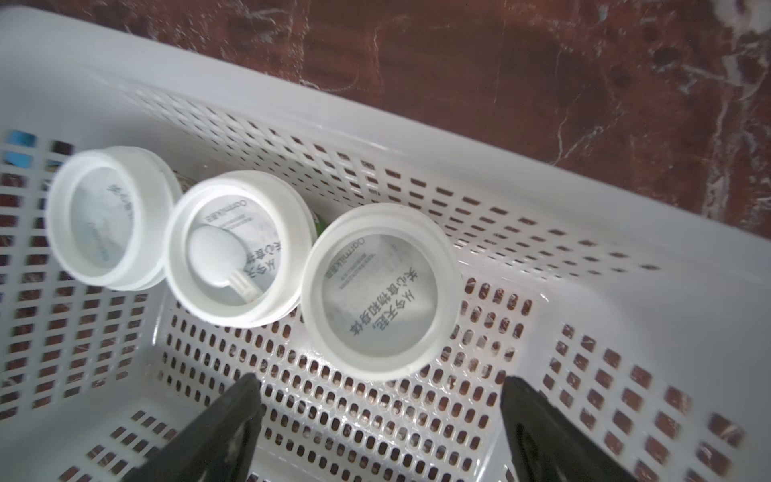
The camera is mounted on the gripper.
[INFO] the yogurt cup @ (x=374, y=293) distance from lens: 4.8 inches
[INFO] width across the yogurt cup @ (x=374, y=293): 2.6 inches
